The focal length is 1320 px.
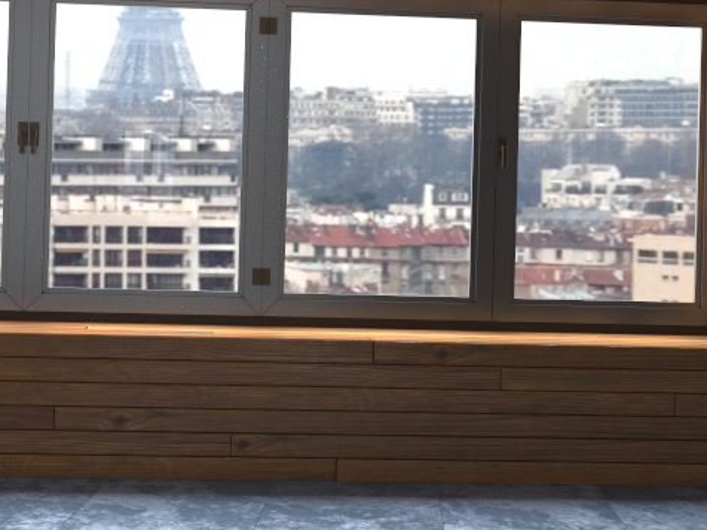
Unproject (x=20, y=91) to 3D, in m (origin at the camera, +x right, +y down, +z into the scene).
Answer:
(-1.34, -0.70, 5.17)

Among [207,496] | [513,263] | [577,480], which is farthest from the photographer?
[513,263]

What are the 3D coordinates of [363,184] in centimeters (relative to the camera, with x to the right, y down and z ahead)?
(4, -33, 544)

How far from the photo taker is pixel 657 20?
5592mm

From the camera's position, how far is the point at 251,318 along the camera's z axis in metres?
5.38

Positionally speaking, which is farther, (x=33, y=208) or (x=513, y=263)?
(x=513, y=263)

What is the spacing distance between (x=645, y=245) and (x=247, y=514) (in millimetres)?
2191

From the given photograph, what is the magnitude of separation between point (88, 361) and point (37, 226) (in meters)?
0.70

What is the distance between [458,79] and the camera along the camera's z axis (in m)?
5.48

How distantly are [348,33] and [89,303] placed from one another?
1529mm

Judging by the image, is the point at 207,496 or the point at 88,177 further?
the point at 88,177

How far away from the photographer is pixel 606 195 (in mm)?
5614

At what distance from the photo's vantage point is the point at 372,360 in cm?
500

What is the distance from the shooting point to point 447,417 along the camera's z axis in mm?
5061

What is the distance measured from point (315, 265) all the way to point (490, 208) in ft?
2.50

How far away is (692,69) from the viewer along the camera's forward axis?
565 cm

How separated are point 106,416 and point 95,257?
74cm

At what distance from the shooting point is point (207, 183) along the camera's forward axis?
17.5ft

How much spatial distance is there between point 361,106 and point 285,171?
1.36 feet

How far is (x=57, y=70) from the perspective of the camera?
521cm

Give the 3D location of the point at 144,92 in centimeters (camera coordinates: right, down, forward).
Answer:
(-85, -70, 527)

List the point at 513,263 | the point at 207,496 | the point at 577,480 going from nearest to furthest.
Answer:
1. the point at 207,496
2. the point at 577,480
3. the point at 513,263

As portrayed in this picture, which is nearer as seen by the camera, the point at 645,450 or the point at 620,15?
the point at 645,450
